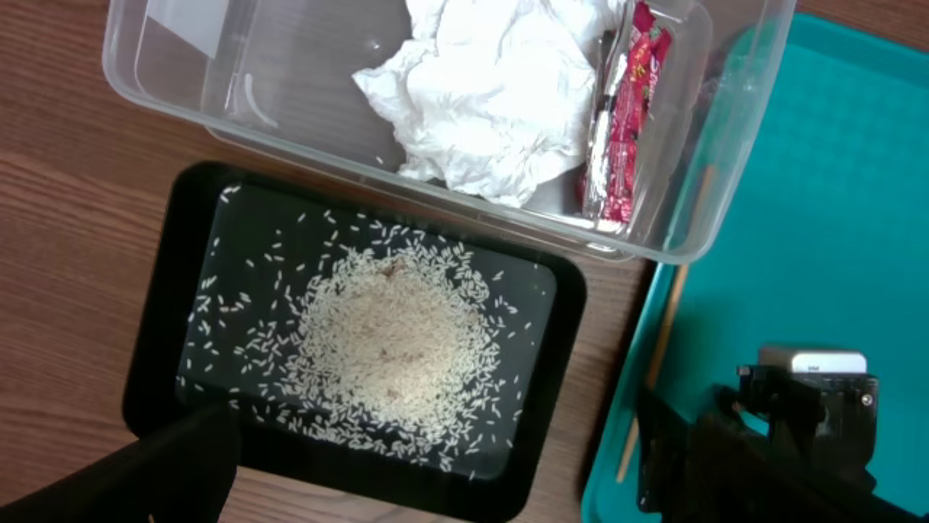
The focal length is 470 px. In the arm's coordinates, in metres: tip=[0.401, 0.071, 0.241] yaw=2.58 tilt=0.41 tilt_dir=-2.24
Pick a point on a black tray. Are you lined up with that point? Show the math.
Black tray: at (250, 217)
Spot straight below the gripper: (448, 293)
Error right in the picture ≈ -0.140 m
Error up in the picture ≈ 0.053 m
Picture right, in the arm's axes = (cos(yaw), sin(yaw)) = (cos(2.58), sin(2.58)) = (-0.846, 0.533)
Picture up, in the arm's axes = (-sin(yaw), cos(yaw)) = (-0.533, -0.846)
Move = error right * picture right + error up * picture up = -0.140 * (-0.846, 0.533) + 0.053 * (-0.533, -0.846) = (0.090, -0.119) m
New position = tip + move = (0.401, 0.071) + (0.090, -0.119) = (0.491, -0.048) m
Distance to move = sqrt(0.090^2 + (-0.119)^2) = 0.149 m
Lined up (within 0.02 m)? 0.149 >= 0.02, so no
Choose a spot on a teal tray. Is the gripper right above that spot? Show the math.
Teal tray: at (807, 278)
Spot straight below the gripper: (448, 293)
Error right in the picture ≈ 0.265 m
Error up in the picture ≈ 0.013 m
Picture right, in the arm's axes = (cos(yaw), sin(yaw)) = (cos(2.58), sin(2.58)) = (-0.846, 0.533)
Picture up, in the arm's axes = (-sin(yaw), cos(yaw)) = (-0.533, -0.846)
Move = error right * picture right + error up * picture up = 0.265 * (-0.846, 0.533) + 0.013 * (-0.533, -0.846) = (-0.231, 0.130) m
New position = tip + move = (0.401, 0.071) + (-0.231, 0.130) = (0.170, 0.201) m
Distance to move = sqrt((-0.231)^2 + 0.130^2) = 0.265 m
Lined up (within 0.02 m)? 0.265 >= 0.02, so no
